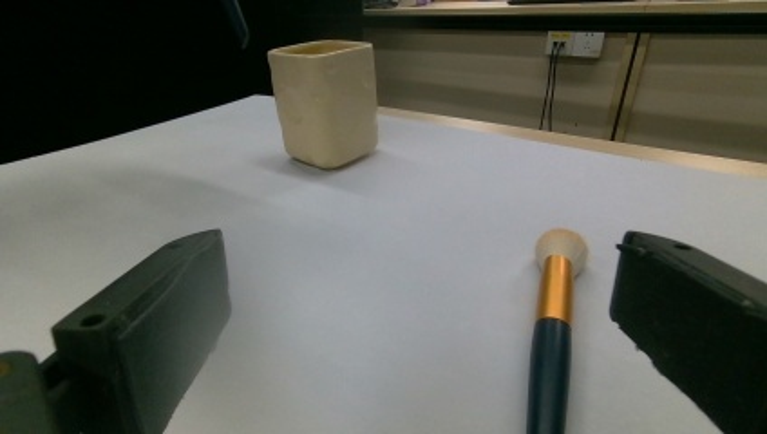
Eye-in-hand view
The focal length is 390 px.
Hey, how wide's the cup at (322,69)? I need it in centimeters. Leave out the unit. 9.5
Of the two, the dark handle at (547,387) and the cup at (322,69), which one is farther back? cup
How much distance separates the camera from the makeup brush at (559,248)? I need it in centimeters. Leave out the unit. 22.3
